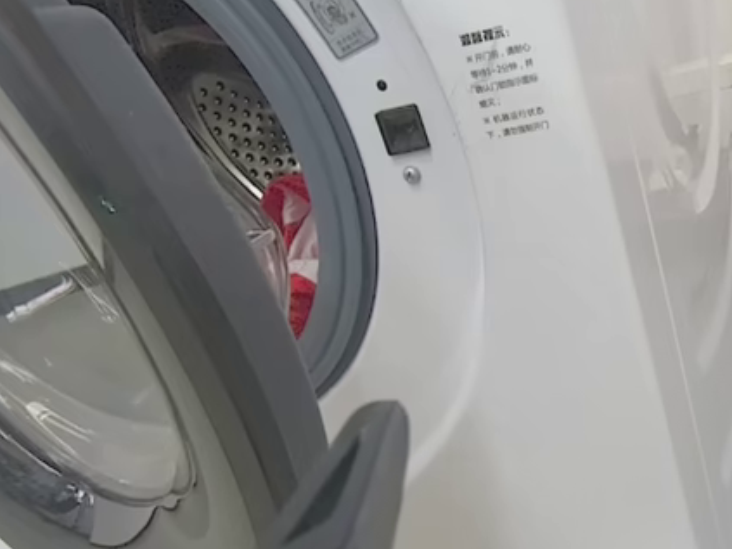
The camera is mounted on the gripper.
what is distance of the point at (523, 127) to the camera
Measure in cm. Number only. 34.5
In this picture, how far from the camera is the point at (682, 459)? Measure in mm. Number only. 407
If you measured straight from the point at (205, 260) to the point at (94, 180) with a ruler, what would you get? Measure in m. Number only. 0.036
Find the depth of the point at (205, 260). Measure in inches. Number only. 10.4
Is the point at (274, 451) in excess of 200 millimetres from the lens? yes
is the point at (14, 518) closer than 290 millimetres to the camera no
